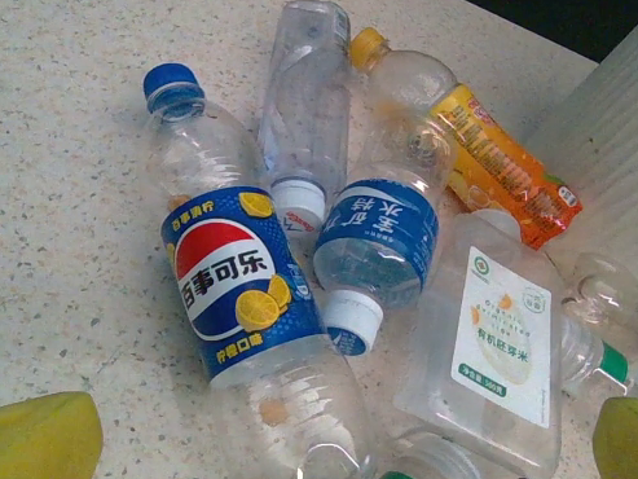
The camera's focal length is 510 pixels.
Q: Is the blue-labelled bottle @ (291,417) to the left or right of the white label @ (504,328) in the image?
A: left
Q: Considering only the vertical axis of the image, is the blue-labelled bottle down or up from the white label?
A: down
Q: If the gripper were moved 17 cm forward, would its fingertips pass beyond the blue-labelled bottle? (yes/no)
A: yes
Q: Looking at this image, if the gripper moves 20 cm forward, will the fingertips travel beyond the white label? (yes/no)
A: yes
